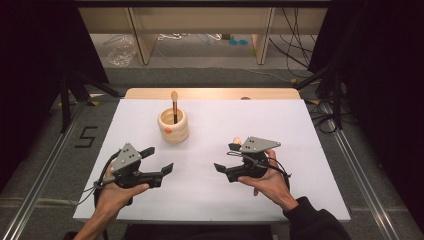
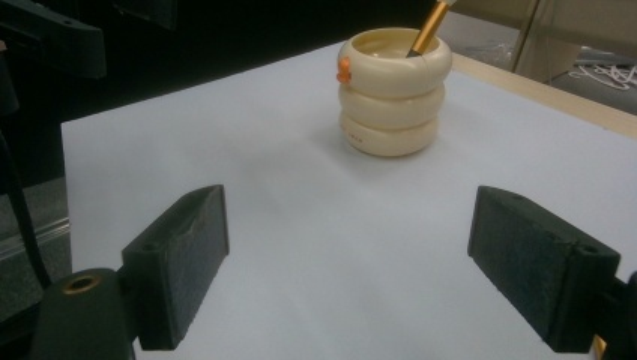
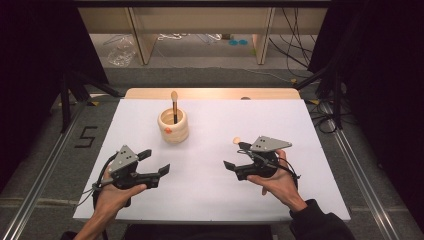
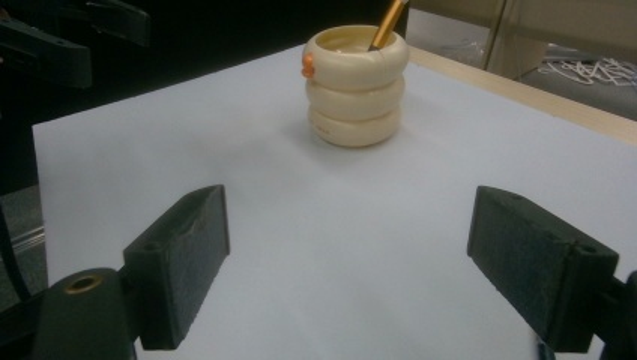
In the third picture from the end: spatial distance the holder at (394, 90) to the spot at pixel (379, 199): 3.7 inches
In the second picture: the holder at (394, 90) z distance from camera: 10.9 inches
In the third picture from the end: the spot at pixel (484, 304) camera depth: 8.3 inches
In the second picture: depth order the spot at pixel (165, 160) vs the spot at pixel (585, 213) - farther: the spot at pixel (165, 160)
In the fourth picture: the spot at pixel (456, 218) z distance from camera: 10.6 inches
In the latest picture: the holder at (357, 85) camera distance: 11.6 inches
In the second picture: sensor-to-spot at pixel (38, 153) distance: 42.3 inches
